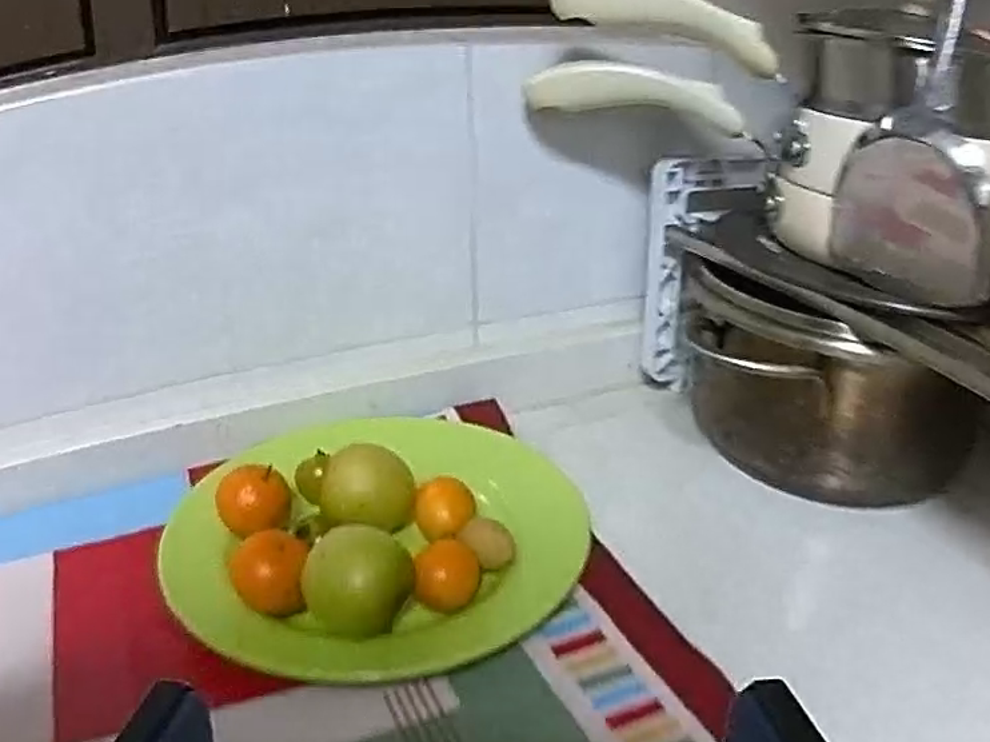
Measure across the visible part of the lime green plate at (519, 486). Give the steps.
Actual size ≈ 21.7 cm
Edges: (159, 550), (587, 550)
Apparent size = 587 − 159 = 428 px
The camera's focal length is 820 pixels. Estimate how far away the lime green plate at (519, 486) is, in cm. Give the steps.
Distance = focal length × actual size ÷ apparent size = 820 × 21.7 ÷ 428 = 41.6 cm
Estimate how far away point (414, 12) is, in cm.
48.5
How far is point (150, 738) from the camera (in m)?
0.093
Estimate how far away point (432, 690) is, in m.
0.344
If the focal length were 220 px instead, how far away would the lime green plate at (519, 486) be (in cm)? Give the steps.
Distance = focal length × actual size ÷ apparent size = 220 × 21.7 ÷ 428 = 11.2 cm
